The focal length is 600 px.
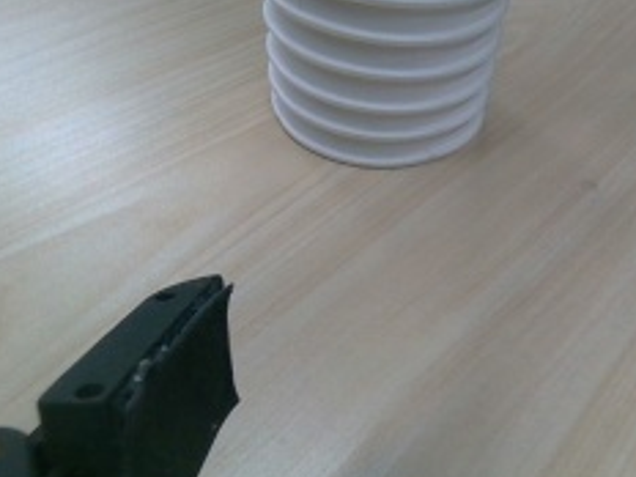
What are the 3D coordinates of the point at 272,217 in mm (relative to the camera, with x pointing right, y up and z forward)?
(-14, 7, 203)

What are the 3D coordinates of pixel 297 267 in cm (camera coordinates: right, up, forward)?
(-0.6, -0.9, 18.8)

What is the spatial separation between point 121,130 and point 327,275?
10.5 centimetres

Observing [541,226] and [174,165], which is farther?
[174,165]

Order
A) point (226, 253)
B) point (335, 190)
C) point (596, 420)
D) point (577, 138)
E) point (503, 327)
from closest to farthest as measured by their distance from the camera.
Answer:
point (596, 420)
point (503, 327)
point (226, 253)
point (335, 190)
point (577, 138)

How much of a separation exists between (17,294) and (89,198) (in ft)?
0.138

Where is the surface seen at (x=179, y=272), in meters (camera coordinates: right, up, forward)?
(-0.041, -0.011, 0.187)

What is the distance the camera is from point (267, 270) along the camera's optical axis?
0.614 ft

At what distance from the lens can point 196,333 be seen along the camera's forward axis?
85 millimetres

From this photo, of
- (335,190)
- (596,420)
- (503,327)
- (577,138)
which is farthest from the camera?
(577,138)

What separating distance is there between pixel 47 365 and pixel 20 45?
0.172m

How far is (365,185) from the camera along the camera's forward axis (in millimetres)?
215

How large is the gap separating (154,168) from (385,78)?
0.088 meters

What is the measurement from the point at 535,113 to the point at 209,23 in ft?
0.521

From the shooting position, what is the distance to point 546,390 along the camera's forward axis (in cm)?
15.6

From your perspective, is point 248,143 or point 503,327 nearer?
point 503,327

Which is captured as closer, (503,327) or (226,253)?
(503,327)

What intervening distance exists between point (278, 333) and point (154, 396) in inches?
3.86

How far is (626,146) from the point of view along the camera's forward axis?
23.2cm

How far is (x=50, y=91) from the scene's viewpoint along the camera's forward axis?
0.834 feet

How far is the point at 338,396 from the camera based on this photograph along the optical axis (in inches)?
6.16

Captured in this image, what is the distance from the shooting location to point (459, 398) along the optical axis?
155 mm

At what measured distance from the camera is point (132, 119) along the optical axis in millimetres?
242
